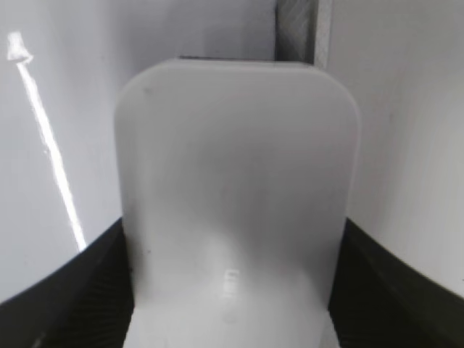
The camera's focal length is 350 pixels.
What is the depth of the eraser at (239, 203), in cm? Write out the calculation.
Physical size ≈ 6.1 cm
Edges: (122, 203), (346, 203)
Size in pixels = 346 − 122 = 224 px
Distance from the camera = focal length × physical size / size in pixels = 350 × 6.1 / 224 = 9.5 cm
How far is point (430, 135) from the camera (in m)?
0.150
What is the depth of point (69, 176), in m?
0.166
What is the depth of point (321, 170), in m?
0.093
